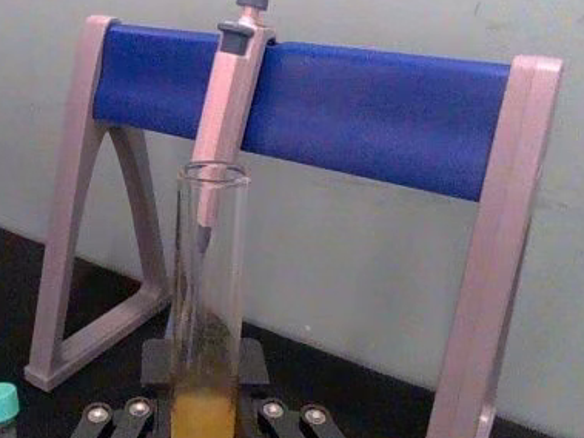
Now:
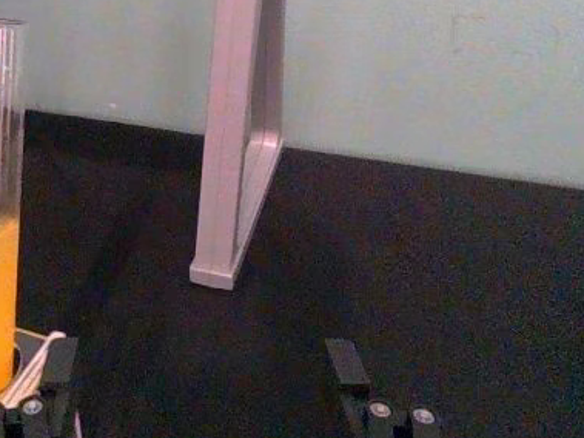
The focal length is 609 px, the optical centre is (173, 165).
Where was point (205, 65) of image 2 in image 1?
[412, 311]
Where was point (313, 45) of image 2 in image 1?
[538, 318]
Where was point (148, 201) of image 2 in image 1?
out of view
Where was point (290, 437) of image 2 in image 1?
out of view
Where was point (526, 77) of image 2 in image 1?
out of view
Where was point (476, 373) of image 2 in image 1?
out of view
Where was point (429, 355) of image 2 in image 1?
out of view
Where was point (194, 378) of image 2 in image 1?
out of view
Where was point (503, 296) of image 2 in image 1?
out of view
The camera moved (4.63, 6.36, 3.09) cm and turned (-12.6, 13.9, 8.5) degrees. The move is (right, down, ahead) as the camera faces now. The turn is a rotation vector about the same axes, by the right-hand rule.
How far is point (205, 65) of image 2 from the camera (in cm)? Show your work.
Match in image 1: (412, 311)
Lens distortion: small
Without the rotation = (412, 311) rotated by (12.6, -13.9, -8.5) degrees = (258, 146)
Disparity in y = 146 - 65 = 81 px
Pixels from centre = 146 - 165 = -19 px
Depth = (focal length * move down - pixels from centre * move ahead) / disparity = (609 * 6.36 - (-19) * 3.09) / 81 = (3873.24 - (-58.71)) / 81 = 3931.95 / 81 = 48.5 cm
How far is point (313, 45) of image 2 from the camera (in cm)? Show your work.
Match in image 1: (538, 318)
Lens distortion: small
Without the rotation = (538, 318) rotated by (12.6, -13.9, -8.5) degrees = (361, 134)
Disparity in y = 134 - 45 = 89 px
Pixels from centre = 134 - 165 = -31 px
Depth = (focal length * move down - pixels from centre * move ahead) / disparity = (609 * 6.36 - (-31) * 3.09) / 89 = (3873.24 - (-95.79)) / 89 = 3969.03 / 89 = 44.6 cm
